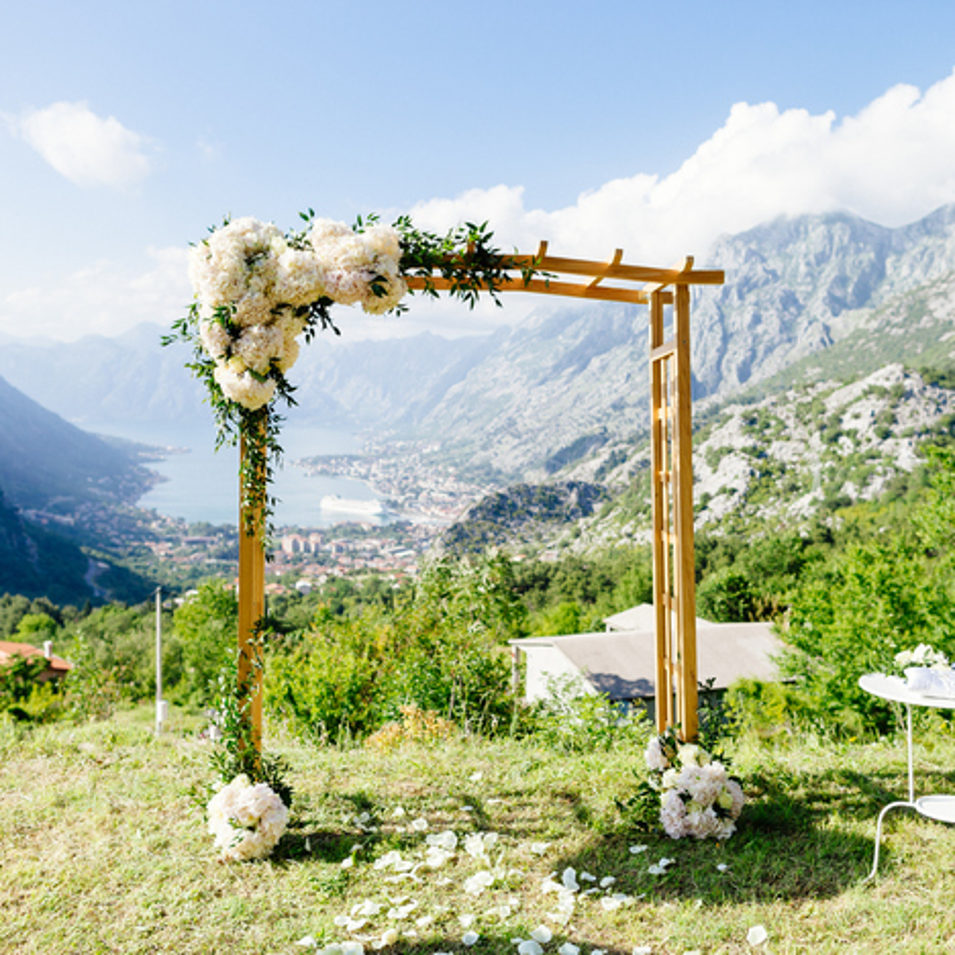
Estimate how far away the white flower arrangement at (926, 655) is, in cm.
338.9
